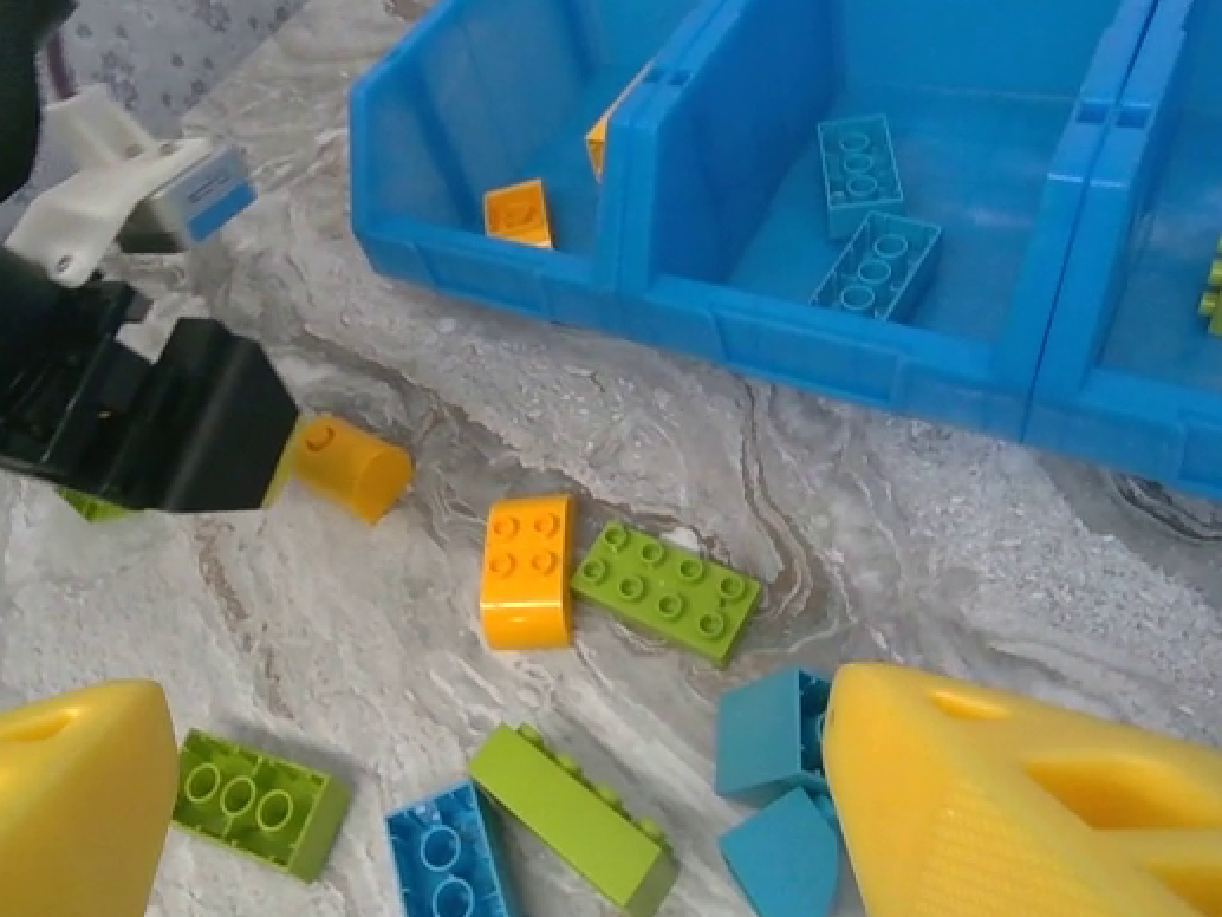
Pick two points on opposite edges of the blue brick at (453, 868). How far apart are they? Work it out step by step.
Actual span ≈ 3.4 cm
Opposite edges: (399, 883), (502, 855)
Apparent span = √((502 - 399)² + (883 - 855)²) = 107 px
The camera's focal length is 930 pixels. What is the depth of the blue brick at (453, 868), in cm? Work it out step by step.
Depth = focal length · actual span / apparent span = 930 · 3.4 / 107 = 29.6 cm
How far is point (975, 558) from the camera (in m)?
0.318
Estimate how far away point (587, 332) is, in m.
0.442
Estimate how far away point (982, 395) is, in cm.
30.7
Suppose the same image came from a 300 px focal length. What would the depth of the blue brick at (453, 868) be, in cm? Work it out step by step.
Depth = focal length · actual span / apparent span = 300 · 3.4 / 107 = 9.5 cm
